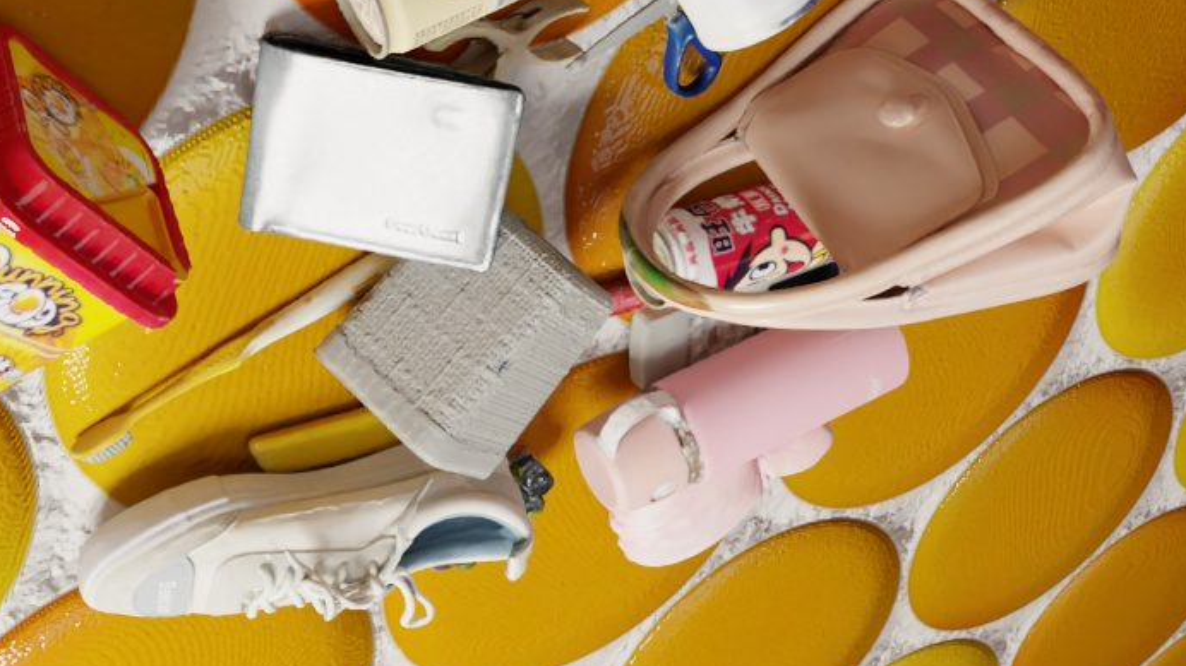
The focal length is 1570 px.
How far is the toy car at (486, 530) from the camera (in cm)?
91.9
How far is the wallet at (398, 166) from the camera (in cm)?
71.0
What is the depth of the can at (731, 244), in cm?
87.9
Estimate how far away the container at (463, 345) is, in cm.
78.2
